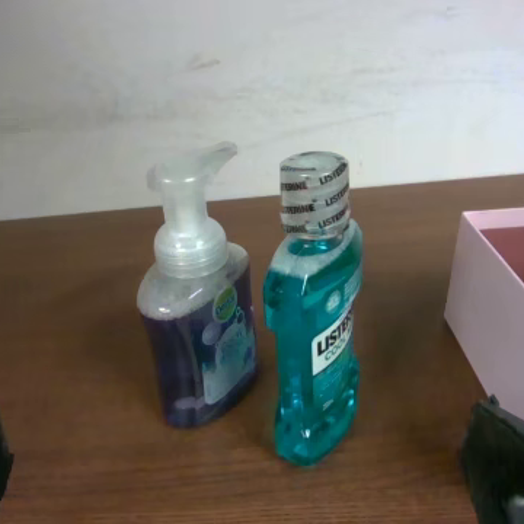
Lining my fingers up with the teal Listerine bottle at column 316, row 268 takes a sideways move of 3.6 cm to the right.
The along-axis distance from the fingertips to the teal Listerine bottle works out to 11.9 cm.
